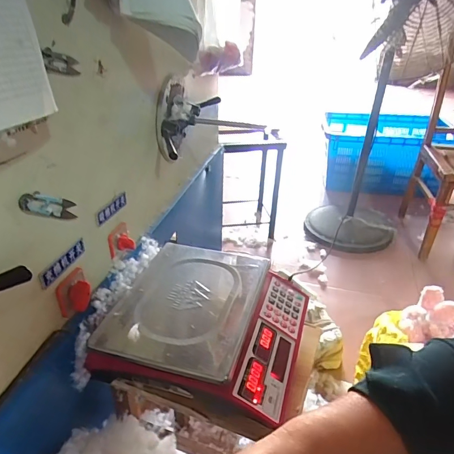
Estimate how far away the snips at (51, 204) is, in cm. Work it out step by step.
Endpoints: (18, 203), (77, 216)
True size: about 8.3 cm
Apparent size = sqrt((77 - 18)^2 + (216 - 203)^2) = 60 px
Focal length: about 380 px
Depth = focal length * true size / apparent size = 380 * 8.3 / 60 = 52.6 cm
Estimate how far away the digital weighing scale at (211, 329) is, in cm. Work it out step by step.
Endpoints: (87, 342), (284, 419)
True size: about 37.4 cm
Apparent size = sqrt((284 - 87)^2 + (419 - 342)^2) = 212 px
Depth = focal length * true size / apparent size = 380 * 37.4 / 212 = 67.0 cm
